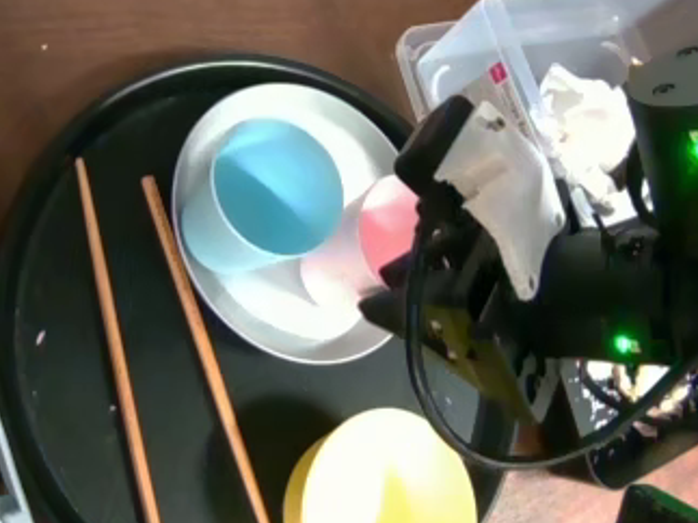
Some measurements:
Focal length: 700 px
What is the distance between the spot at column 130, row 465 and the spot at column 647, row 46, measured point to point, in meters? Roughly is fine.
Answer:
0.64
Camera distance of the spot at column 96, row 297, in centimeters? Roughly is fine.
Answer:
38
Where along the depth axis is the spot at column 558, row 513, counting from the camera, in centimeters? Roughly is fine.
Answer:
54
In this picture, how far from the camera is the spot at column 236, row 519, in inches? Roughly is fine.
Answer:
16
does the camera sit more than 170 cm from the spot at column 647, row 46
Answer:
no
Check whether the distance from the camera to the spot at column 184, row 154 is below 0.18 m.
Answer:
no
